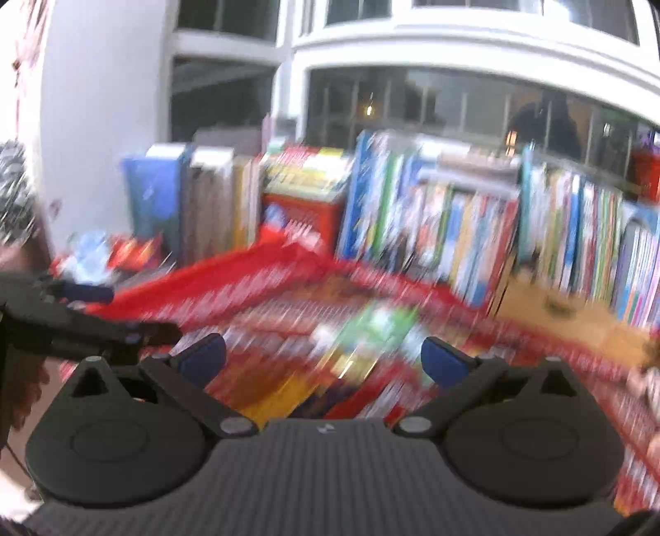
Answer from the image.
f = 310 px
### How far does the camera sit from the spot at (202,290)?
Around 19.8 inches.

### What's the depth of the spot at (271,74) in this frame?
Around 33.4 inches.

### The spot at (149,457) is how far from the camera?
Around 1.6 inches.

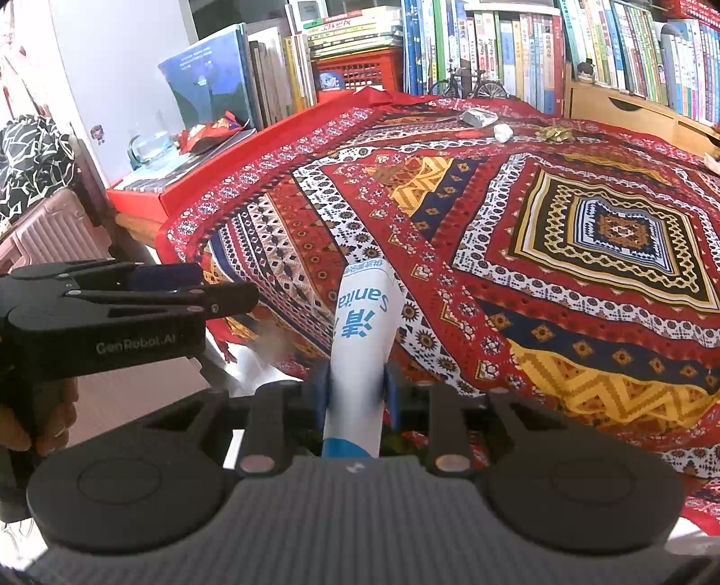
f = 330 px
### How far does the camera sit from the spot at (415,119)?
Around 21.8 inches.

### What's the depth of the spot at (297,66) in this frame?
Around 25.5 inches.

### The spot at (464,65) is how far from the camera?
Around 23.0 inches.

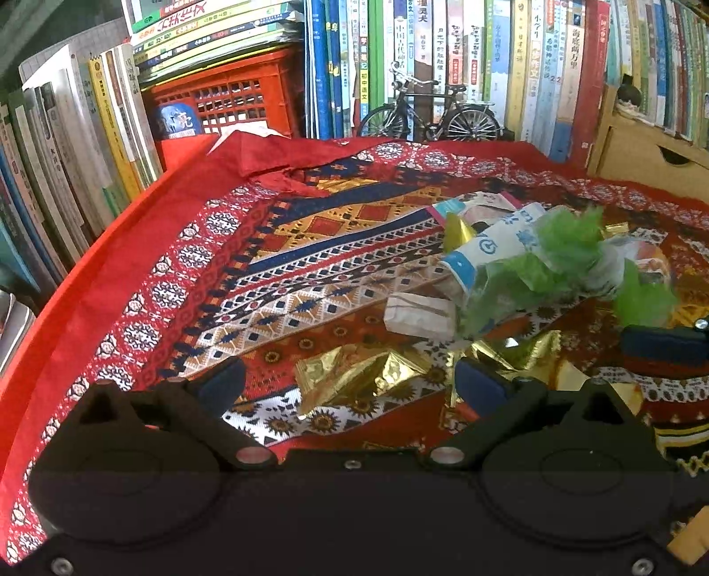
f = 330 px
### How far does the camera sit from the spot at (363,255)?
Around 9.6 inches.

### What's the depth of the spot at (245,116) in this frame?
Around 14.1 inches.

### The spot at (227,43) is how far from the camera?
Around 11.2 inches.

